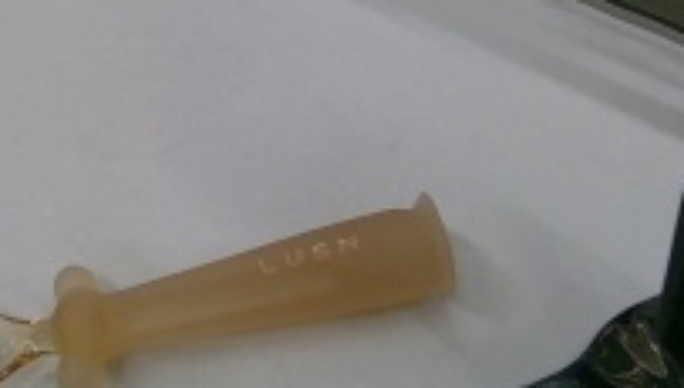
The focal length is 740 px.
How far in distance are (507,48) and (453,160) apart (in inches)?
1.63

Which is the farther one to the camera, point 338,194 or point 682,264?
point 338,194

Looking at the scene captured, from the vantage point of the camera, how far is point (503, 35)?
0.657 ft

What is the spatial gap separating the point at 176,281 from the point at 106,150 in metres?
0.053

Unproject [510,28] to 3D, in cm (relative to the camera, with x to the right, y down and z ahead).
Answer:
(4.5, -4.5, 20.2)

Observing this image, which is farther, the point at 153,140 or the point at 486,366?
the point at 153,140

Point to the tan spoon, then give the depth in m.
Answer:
(257, 285), 0.141 m

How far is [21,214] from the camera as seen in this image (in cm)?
16.9

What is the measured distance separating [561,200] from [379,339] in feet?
0.170

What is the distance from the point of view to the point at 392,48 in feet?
0.654

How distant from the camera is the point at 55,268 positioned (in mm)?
159

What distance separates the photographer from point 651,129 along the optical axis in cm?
17.8

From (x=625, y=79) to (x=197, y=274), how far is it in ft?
0.380

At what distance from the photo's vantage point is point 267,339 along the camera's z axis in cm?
14.8

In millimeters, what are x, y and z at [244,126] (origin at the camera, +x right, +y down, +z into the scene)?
(-25, -17, 184)

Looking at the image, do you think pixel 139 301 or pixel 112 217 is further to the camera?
pixel 112 217

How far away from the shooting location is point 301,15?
0.210 m

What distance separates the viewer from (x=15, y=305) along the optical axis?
15.3 centimetres
